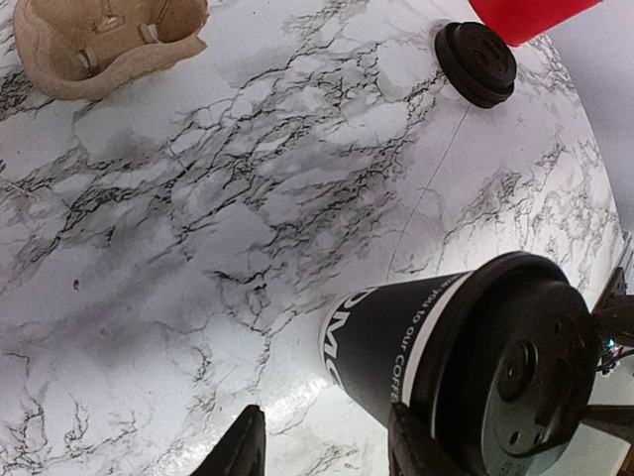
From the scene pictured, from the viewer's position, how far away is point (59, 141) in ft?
0.448

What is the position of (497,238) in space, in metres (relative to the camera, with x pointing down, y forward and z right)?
(-0.005, 0.258, 0.148)

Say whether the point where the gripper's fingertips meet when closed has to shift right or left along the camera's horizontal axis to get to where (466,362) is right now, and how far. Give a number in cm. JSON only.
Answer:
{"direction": "right", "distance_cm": 3.8}

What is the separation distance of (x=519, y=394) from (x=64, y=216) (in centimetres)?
20.8

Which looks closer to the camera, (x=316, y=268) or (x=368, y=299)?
(x=368, y=299)

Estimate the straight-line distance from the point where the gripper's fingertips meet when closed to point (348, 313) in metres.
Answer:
0.068

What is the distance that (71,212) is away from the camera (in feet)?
0.455

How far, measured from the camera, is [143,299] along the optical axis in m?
0.151

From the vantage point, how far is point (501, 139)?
0.277 meters

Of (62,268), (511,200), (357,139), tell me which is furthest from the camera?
(511,200)

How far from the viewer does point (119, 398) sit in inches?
5.48

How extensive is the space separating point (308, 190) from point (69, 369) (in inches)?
6.58

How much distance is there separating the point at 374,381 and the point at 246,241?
0.331ft

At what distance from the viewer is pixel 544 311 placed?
8.3 cm

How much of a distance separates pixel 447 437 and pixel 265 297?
12.1cm

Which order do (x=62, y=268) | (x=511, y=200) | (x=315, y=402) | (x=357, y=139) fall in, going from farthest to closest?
(x=511, y=200) → (x=357, y=139) → (x=315, y=402) → (x=62, y=268)

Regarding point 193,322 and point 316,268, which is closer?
point 193,322

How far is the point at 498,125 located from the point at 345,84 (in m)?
0.167

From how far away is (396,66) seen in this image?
23.2 cm

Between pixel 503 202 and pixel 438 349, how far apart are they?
232mm

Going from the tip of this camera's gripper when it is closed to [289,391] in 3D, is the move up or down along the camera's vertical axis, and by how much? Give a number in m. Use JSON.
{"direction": "down", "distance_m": 0.030}

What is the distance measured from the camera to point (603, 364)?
0.348 meters

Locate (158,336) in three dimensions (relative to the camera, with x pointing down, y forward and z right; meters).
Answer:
(0.047, 0.152, -0.084)

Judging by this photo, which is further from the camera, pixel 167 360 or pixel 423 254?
pixel 423 254

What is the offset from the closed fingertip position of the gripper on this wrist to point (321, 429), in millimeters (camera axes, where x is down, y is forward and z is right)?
(59, 88, -2)

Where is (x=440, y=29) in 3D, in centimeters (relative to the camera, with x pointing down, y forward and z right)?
(-20.6, 26.2, 11.2)

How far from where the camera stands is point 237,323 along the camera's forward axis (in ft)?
0.556
